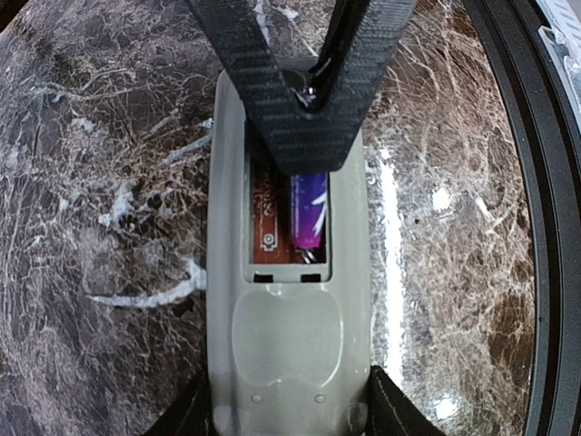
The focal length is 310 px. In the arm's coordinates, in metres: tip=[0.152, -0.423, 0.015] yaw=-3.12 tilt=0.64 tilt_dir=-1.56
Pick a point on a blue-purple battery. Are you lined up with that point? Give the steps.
Blue-purple battery: at (307, 186)
Going straight down, the gripper lands at: (290, 384)
Offset right in the image ~ 0.005 m
Offset up in the image ~ 0.058 m
Image right, in the arm's axes = (cos(yaw), sin(yaw)) = (cos(-3.12), sin(-3.12)) = (-1.000, -0.022)
Image up, in the arm's axes = (-sin(yaw), cos(yaw)) = (0.022, -1.000)
Move = offset right * image right + offset up * image up = 0.005 * (-1.000, -0.022) + 0.058 * (0.022, -1.000) = (-0.004, -0.058) m
New position = tip + move = (0.152, -0.423) + (-0.004, -0.058) = (0.148, -0.481) m
Length of the move = sqrt((-0.004)**2 + (-0.058)**2) = 0.058 m
Lined up (within 0.02 m)? 0.058 >= 0.02, so no
